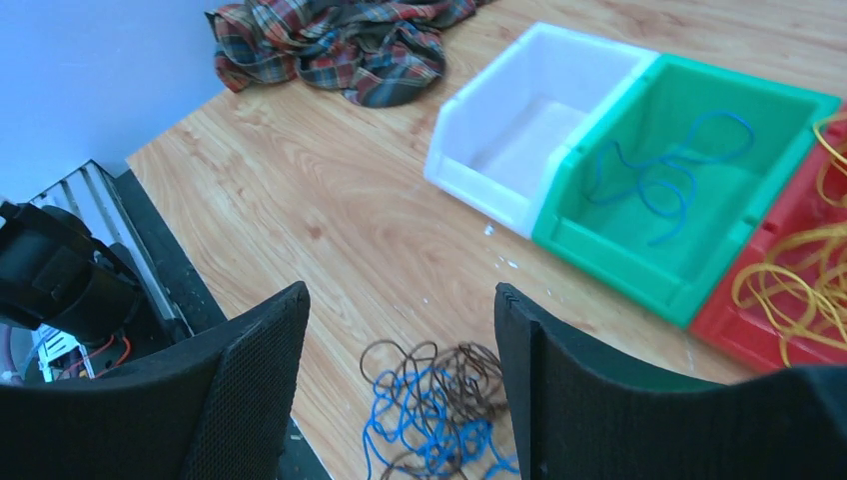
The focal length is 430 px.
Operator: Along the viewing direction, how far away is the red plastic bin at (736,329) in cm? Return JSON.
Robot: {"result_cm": 25.4}
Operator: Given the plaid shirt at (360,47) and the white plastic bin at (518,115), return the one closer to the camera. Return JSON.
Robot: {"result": "white plastic bin"}
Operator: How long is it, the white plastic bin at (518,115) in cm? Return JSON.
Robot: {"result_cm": 18.7}
